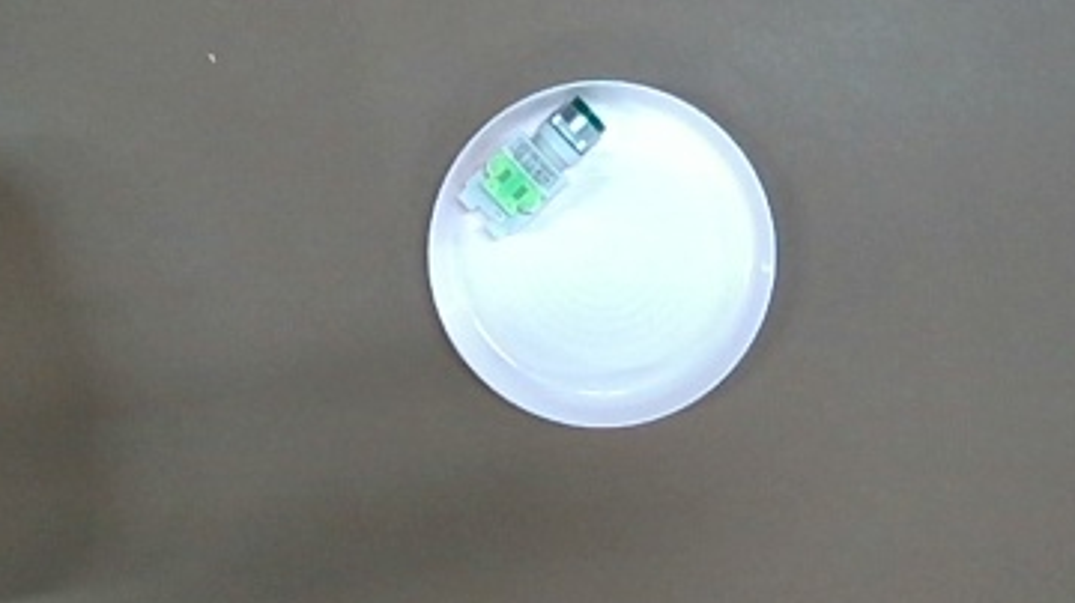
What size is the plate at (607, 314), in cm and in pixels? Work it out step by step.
Real size ≈ 18.6 cm
Edge pixels: (428, 253), (774, 253)
Size in pixels = 774 − 428 = 346 px
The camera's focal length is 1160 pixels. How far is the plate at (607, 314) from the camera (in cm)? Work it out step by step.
Distance = focal length × real size ÷ size in pixels = 1160 × 18.6 ÷ 346 = 62.4 cm
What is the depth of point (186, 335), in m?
0.641
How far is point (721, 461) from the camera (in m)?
0.641
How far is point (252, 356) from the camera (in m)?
0.641
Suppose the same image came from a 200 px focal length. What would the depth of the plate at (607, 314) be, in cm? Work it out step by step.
Distance = focal length × real size ÷ size in pixels = 200 × 18.6 ÷ 346 = 10.8 cm
